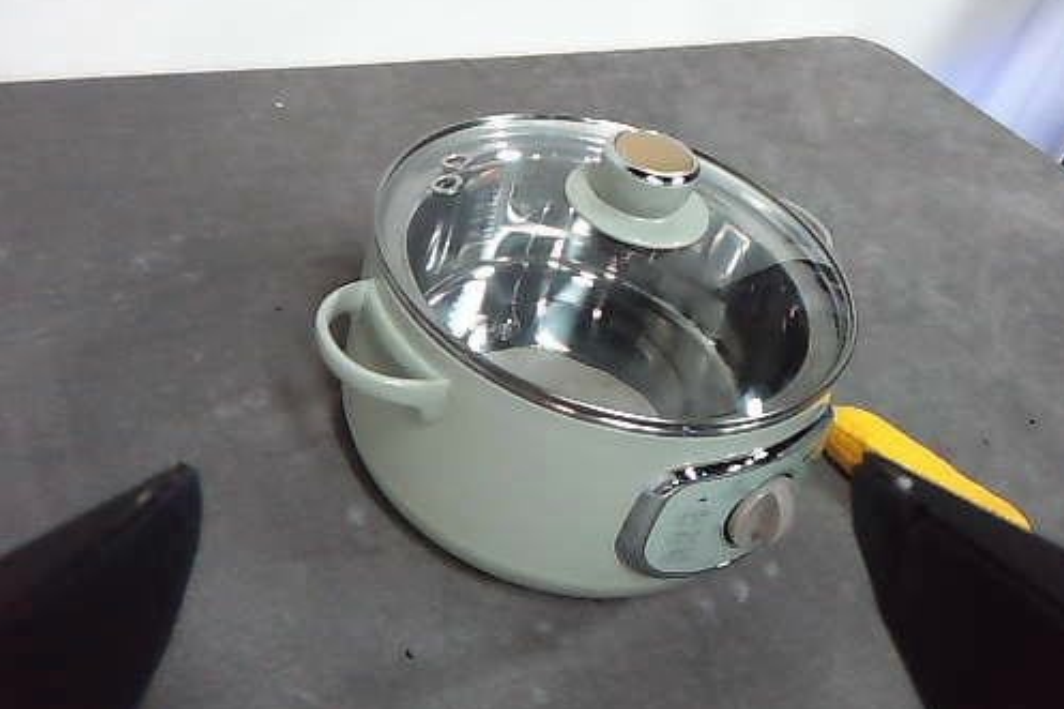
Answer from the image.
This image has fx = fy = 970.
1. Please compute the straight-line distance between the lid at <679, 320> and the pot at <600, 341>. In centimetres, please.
~5.3 centimetres
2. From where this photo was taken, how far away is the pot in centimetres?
~58.8 centimetres
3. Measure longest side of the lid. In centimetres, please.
~23.5 centimetres
